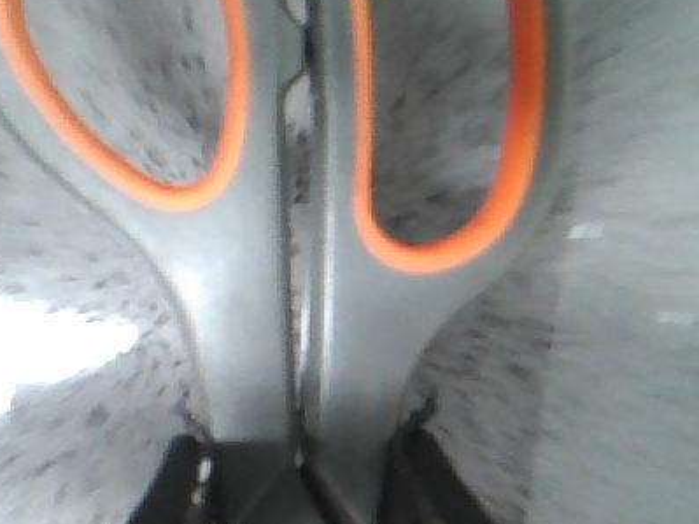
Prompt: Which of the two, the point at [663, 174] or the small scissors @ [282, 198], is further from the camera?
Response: the point at [663, 174]

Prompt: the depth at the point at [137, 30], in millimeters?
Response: approximately 154 millimeters

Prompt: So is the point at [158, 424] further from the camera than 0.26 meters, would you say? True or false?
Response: false

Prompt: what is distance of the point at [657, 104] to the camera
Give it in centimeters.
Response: approximately 17.0 centimeters

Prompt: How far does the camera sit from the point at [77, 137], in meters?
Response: approximately 0.099 meters

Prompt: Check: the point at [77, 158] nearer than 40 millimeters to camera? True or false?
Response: false

